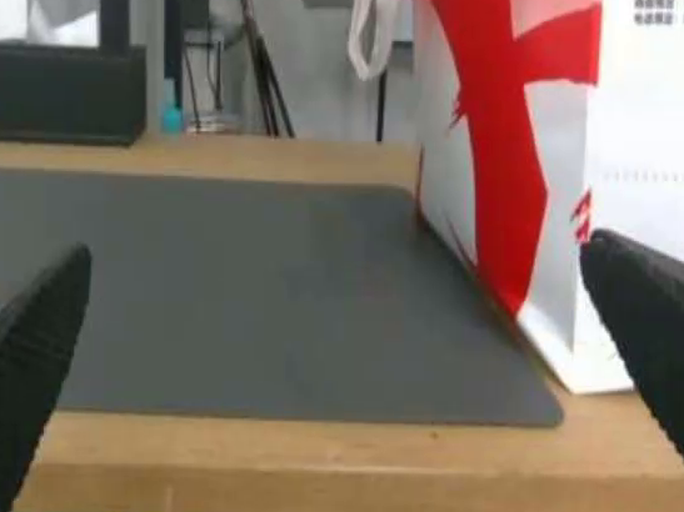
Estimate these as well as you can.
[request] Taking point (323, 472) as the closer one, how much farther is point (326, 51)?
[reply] 118.3 inches.
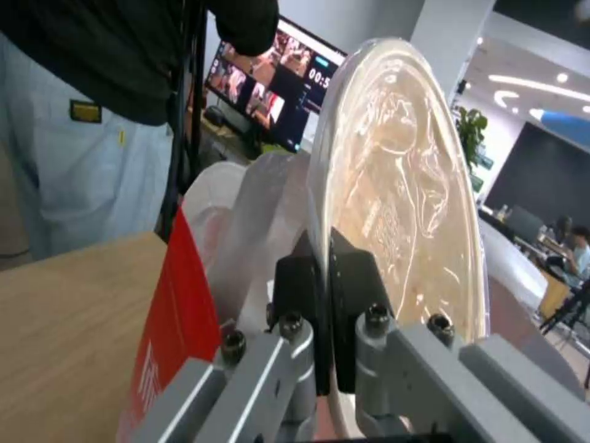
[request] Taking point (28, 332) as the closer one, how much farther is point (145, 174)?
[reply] 11.8 inches.
